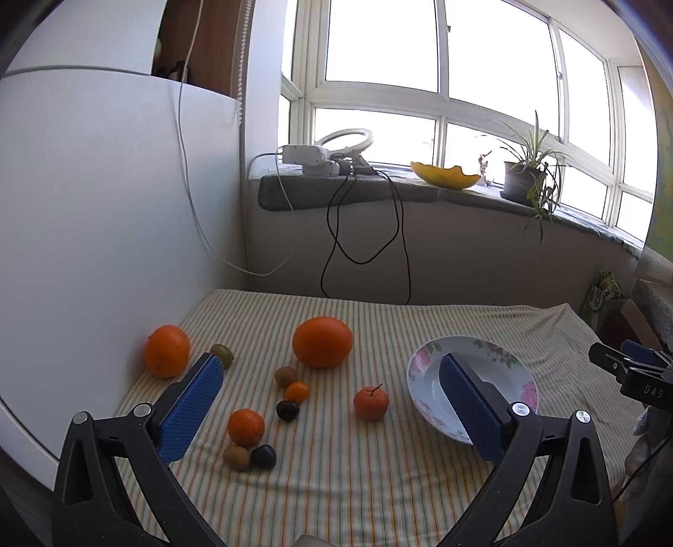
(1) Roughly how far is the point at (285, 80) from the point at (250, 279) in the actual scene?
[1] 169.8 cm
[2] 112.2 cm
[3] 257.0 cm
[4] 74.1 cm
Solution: [4]
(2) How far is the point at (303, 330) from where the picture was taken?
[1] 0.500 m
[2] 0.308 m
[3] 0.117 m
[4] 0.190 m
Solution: [2]
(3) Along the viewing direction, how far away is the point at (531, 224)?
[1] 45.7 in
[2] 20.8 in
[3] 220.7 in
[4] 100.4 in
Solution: [2]
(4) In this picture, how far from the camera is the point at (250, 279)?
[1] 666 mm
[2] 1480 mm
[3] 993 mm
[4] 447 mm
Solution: [1]
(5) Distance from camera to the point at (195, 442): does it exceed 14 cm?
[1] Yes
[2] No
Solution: [1]
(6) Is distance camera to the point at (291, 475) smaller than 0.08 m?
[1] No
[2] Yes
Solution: [1]
